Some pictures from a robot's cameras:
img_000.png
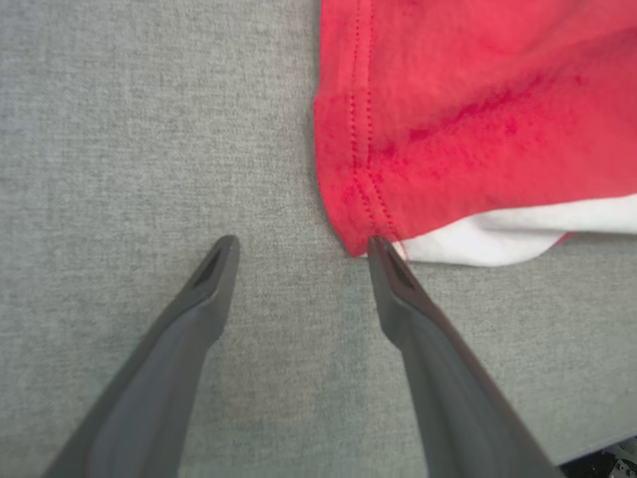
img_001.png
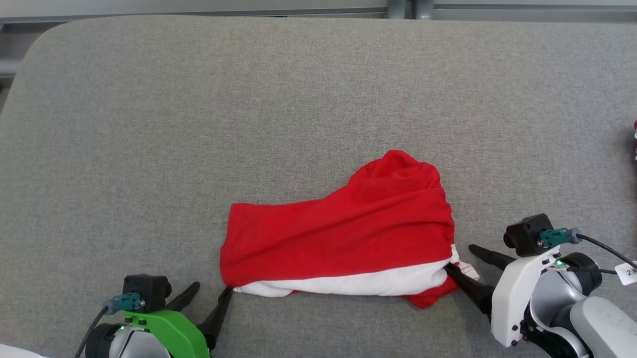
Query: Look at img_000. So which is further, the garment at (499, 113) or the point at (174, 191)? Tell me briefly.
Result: The garment at (499, 113) lies farther out.
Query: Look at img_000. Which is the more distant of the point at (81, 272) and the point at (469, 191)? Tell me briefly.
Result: The point at (469, 191) is the more distant one.
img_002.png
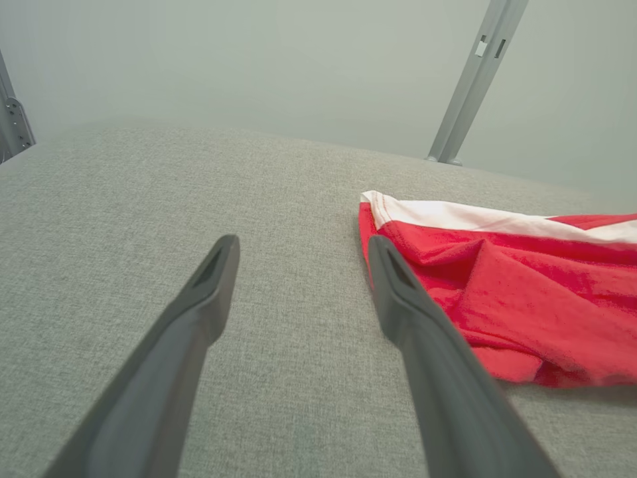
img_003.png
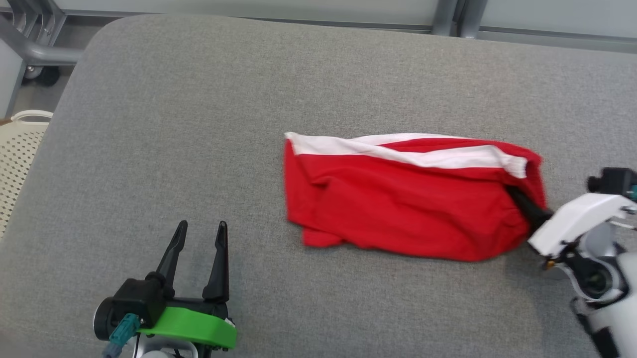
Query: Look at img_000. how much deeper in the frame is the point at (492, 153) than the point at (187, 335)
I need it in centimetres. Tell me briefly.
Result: Estimated 4.1 centimetres.
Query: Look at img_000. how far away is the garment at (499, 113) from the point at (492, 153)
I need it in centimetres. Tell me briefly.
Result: Looks like 1.7 centimetres.
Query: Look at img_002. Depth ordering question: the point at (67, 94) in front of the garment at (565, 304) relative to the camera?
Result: no
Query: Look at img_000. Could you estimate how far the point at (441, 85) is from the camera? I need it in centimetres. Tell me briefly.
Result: The point at (441, 85) sits about 11.0 centimetres away.
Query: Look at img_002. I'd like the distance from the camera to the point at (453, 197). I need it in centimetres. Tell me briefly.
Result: 33.0 centimetres.
